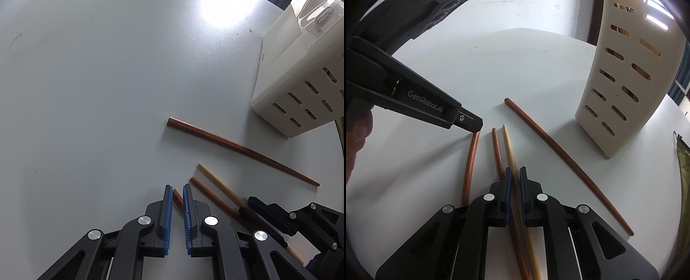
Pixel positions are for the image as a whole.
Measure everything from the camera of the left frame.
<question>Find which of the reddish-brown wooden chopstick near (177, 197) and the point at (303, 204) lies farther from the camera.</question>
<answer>the point at (303, 204)</answer>
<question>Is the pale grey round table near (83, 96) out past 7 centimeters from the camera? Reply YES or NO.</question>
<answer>YES</answer>
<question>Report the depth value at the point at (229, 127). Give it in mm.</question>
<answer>183 millimeters</answer>
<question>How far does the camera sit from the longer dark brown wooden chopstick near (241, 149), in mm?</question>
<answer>174 millimeters</answer>
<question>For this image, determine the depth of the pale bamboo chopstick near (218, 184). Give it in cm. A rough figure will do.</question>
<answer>16 centimeters</answer>
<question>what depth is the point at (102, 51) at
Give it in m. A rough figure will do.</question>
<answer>0.18 meters</answer>
